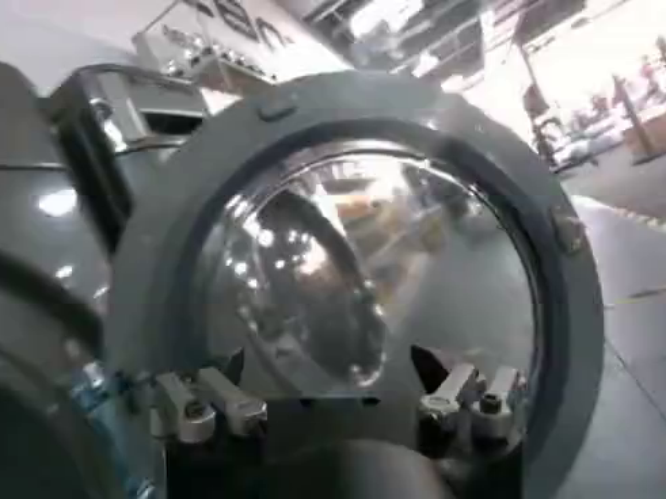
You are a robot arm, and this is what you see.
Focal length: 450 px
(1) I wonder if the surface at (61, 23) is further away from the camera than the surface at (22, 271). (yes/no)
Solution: Yes.
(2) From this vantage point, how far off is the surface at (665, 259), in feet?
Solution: 6.4
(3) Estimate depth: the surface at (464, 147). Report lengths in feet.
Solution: 1.5
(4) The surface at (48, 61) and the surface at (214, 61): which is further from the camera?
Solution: surface at (214, 61)
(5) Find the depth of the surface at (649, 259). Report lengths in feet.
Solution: 6.8
